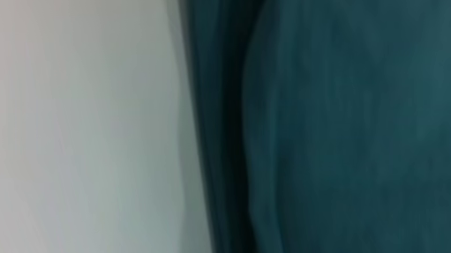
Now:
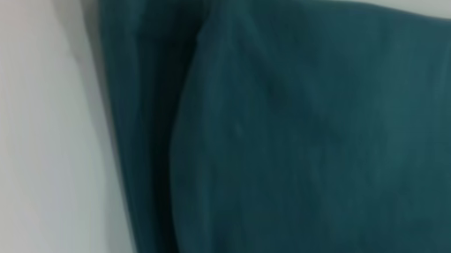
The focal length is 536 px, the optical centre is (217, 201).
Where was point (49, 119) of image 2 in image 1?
[134, 19]
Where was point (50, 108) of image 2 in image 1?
[136, 9]
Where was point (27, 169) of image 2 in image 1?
[113, 61]
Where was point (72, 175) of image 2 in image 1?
[151, 75]
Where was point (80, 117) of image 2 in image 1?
[161, 22]
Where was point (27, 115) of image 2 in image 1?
[116, 10]
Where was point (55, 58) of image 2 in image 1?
out of view
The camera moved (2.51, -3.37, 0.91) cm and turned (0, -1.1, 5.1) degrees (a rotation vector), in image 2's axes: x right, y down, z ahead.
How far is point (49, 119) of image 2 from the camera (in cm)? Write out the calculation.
In image 1: (134, 19)
Lens distortion: small
With the camera's turn undone = (134, 19) rotated by (0, 1.1, -5.1) degrees = (129, 27)
Shift in y = 27 - 119 = -92 px
Pixels from centre = 27 - 201 = -174 px
Depth = (focal length × move down - pixels from centre × move ahead) / shift = (536 × (-3.37) - (-174) × 0.91) / (-92) = (-1806.32 - (-158.34)) / (-92) = -1647.98 / (-92) = 17.9 cm
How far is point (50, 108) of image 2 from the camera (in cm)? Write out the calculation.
In image 1: (136, 9)
Lens distortion: small
With the camera's turn undone = (136, 9) rotated by (0, 1.1, -5.1) degrees = (130, 17)
Shift in y = 17 - 108 = -91 px
Pixels from centre = 17 - 201 = -184 px
Depth = (focal length × move down - pixels from centre × move ahead) / shift = (536 × (-3.37) - (-184) × 0.91) / (-91) = (-1806.32 - (-167.44)) / (-91) = -1638.88 / (-91) = 18.0 cm
